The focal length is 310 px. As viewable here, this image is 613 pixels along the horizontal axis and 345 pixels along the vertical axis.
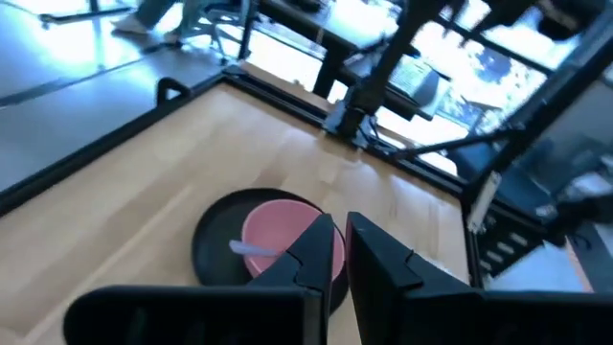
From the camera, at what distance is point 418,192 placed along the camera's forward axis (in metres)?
0.764

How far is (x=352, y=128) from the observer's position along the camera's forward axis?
0.796 meters

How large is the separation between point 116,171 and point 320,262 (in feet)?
1.831

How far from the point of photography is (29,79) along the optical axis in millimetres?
1941

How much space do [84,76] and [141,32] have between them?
0.968 meters

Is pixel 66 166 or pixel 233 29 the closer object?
pixel 66 166

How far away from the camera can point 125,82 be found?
224.1cm

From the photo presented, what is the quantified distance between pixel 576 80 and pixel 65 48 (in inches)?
118.56

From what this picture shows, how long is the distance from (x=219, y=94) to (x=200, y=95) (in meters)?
0.052

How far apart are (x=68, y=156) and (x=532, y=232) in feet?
3.287

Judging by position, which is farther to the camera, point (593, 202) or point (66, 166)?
point (593, 202)

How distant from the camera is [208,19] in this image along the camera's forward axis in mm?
2732

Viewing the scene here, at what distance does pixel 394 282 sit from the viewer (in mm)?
62

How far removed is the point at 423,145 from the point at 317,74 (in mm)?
480

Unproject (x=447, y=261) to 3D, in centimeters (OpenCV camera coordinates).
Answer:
(27.9, 17.2, 62.2)

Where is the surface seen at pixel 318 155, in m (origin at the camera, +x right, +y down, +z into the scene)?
(0.022, -0.048, 0.740)

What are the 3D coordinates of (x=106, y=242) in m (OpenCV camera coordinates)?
(-0.283, 0.094, 0.429)

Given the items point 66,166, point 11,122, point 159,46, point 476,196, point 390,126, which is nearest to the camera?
point 66,166

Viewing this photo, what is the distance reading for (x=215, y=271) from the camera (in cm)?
43.9

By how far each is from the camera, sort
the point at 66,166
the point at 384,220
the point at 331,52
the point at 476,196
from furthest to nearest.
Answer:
the point at 331,52
the point at 476,196
the point at 384,220
the point at 66,166

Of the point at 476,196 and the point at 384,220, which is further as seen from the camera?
the point at 476,196

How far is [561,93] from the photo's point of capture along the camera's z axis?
0.596 metres

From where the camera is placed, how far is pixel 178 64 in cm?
266.9
